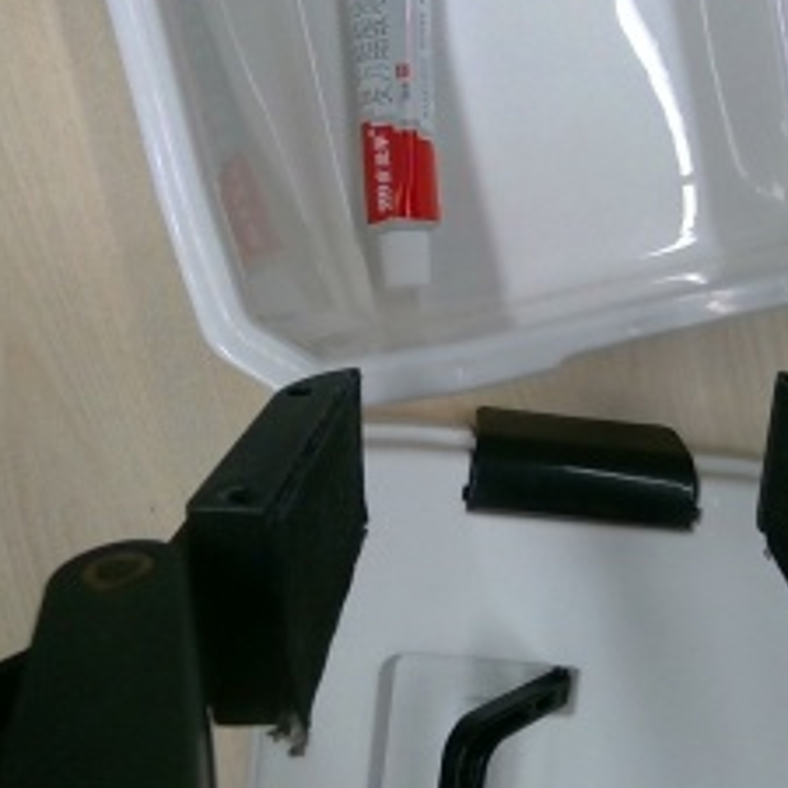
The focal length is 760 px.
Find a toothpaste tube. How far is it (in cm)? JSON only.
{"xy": [390, 113], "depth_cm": 22.0}
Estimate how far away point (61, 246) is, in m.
0.234
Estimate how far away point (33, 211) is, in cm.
23.2
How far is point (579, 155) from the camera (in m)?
0.244
